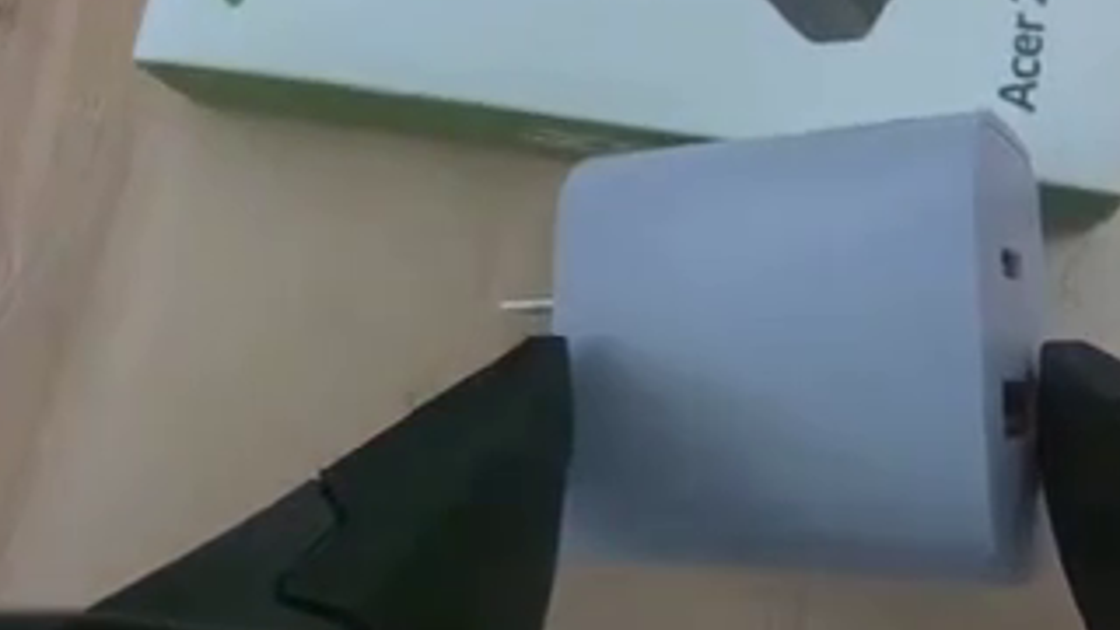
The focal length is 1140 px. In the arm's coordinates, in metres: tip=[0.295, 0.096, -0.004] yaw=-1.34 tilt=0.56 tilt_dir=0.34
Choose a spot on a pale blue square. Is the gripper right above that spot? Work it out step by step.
Pale blue square: at (792, 393)
Where the gripper would land: (806, 377)
Gap right in the image: about -0.001 m
Gap up in the image: about -0.002 m
Image right, in the arm's axes = (cos(yaw), sin(yaw)) = (cos(-1.34), sin(-1.34)) = (0.229, -0.973)
Image up, in the arm's axes = (-sin(yaw), cos(yaw)) = (0.973, 0.229)
Move = gap right * image right + gap up * image up = -0.001 * (0.229, -0.973) + (-0.002) * (0.973, 0.229) = (-0.002, 0.001) m
Goal = tip + move = (0.295, 0.096) + (-0.002, 0.001) = (0.293, 0.097) m
Length of the move = sqrt((-0.002)^2 + 0.001^2) = 0.002 m
Lined up (within 0.02 m)? 0.002 < 0.02, so yes
